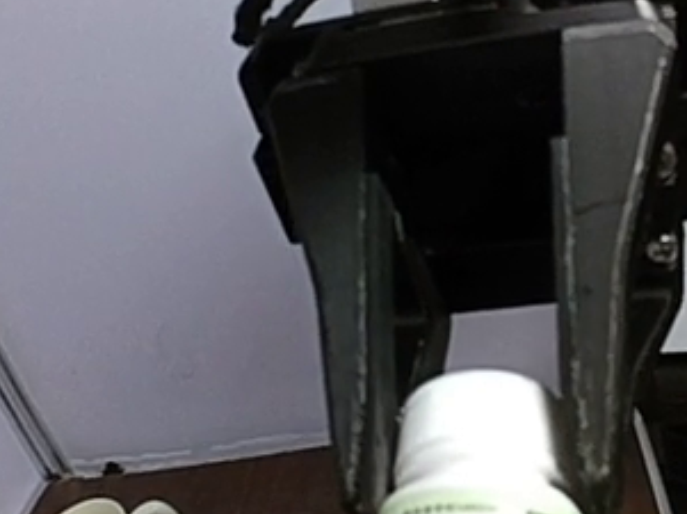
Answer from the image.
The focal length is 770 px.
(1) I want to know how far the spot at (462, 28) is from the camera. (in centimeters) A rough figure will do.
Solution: approx. 14cm
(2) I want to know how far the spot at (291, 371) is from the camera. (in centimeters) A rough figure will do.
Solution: approx. 85cm
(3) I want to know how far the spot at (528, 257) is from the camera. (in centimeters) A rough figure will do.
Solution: approx. 16cm
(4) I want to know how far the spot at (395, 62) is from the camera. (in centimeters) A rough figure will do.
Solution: approx. 14cm
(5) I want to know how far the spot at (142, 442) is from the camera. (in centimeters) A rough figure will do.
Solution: approx. 94cm
